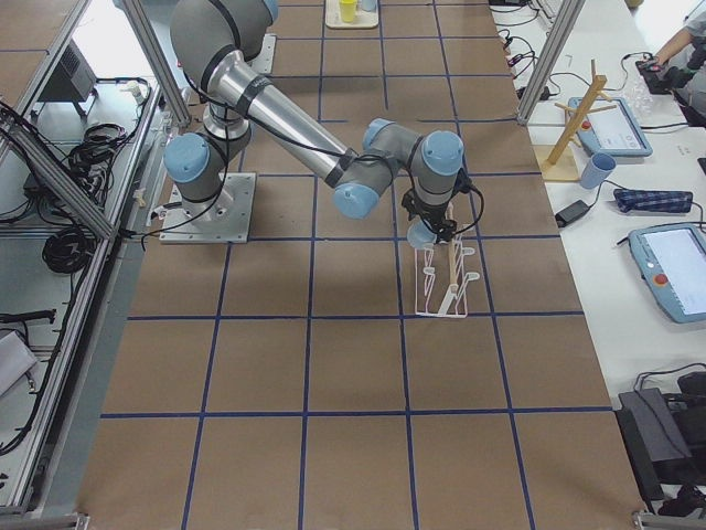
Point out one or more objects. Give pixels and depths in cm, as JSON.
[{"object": "black power adapter", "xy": [580, 207], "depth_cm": 130.3}, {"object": "blue cup on desk", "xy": [599, 166], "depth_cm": 129.9}, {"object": "wooden cup tree stand", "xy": [564, 162], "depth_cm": 140.1}, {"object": "blue plaid pencil case", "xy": [630, 201], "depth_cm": 130.1}, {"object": "aluminium frame post", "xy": [566, 21], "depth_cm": 109.8}]
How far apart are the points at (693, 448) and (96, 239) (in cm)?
229.2
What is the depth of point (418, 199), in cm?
86.6
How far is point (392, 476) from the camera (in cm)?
88.0
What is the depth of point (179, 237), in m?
1.175
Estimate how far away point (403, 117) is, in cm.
142.8
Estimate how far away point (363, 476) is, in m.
0.881
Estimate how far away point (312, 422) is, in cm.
93.4
